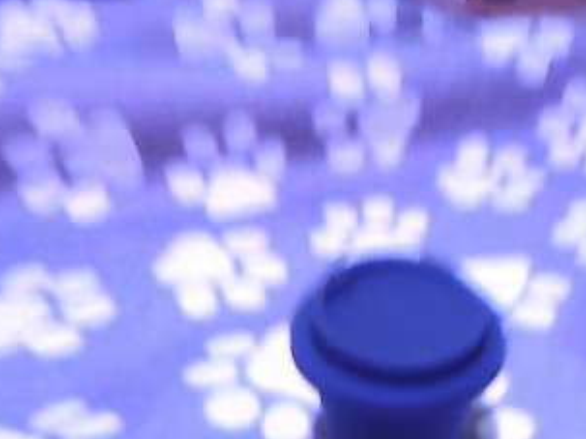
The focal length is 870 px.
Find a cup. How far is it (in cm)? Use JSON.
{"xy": [395, 343], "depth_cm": 13.9}
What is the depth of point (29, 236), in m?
0.221
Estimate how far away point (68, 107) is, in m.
0.220
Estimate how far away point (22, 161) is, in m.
0.223
